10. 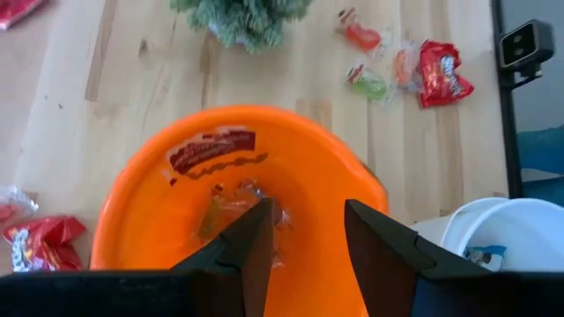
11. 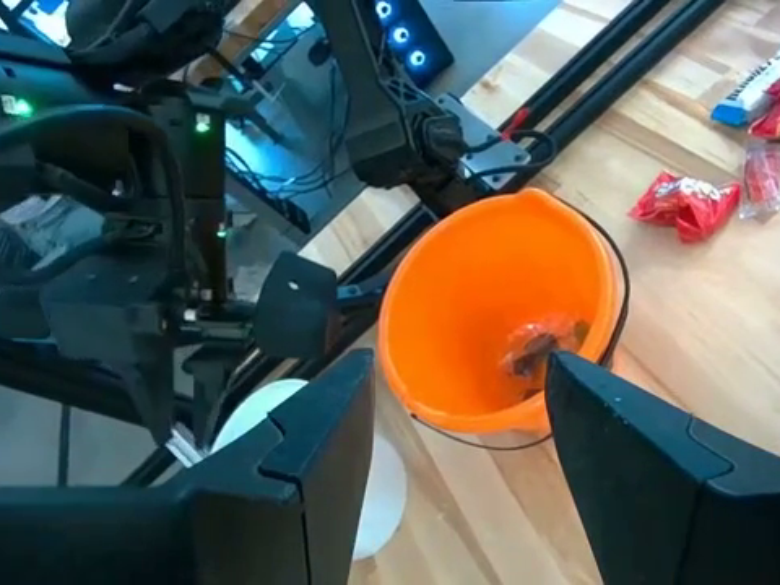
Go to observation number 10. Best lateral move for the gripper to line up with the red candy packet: right.
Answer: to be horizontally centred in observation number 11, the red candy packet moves left.
